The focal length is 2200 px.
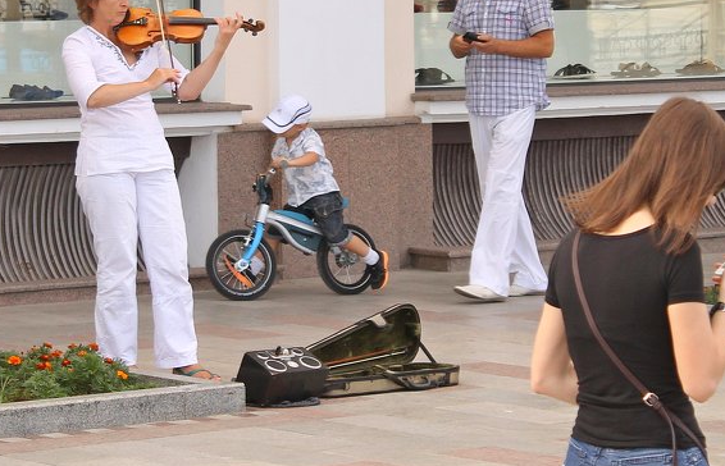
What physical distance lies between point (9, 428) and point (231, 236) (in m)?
4.19

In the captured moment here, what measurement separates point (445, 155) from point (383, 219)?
3.05ft

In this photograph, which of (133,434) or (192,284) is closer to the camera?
(133,434)

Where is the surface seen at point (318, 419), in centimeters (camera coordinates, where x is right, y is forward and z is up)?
(-18, 909, -77)

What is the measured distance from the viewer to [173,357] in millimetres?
9465

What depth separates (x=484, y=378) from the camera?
10028 millimetres

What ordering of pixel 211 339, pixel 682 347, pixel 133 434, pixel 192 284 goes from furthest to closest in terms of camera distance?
pixel 192 284 → pixel 211 339 → pixel 133 434 → pixel 682 347

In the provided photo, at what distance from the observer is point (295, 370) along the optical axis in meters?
9.37

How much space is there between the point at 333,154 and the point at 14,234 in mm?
2044

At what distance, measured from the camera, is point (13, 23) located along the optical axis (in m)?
13.3

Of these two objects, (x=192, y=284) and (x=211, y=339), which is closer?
(x=211, y=339)

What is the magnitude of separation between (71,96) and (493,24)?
2640 mm

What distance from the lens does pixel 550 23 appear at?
1260cm

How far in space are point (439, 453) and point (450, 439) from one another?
301 millimetres

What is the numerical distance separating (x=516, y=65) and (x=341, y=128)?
1617mm

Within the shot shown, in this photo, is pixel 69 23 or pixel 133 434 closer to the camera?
pixel 133 434

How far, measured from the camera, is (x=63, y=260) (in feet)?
43.4

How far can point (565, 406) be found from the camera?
9.49 meters

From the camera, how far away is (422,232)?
567 inches

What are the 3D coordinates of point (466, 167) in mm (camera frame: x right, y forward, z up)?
(709, 14911, 447)

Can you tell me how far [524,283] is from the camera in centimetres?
1293

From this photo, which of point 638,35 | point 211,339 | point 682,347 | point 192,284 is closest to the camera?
point 682,347

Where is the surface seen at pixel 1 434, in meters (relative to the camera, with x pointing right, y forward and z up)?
(-1.40, 8.62, -0.78)
